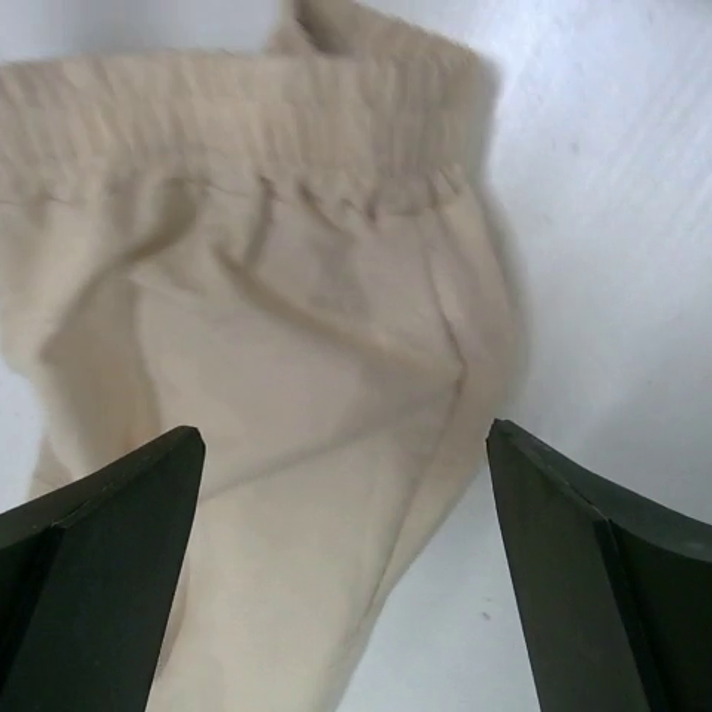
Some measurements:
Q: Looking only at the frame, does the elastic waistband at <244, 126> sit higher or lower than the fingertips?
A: The elastic waistband at <244, 126> is higher in the frame.
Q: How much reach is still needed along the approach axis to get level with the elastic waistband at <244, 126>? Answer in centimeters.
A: Roughly 12.1 centimeters ahead of the tips.
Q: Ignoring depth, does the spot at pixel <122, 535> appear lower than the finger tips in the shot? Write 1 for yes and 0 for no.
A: 1.
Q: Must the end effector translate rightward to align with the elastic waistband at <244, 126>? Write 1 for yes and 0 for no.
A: 0
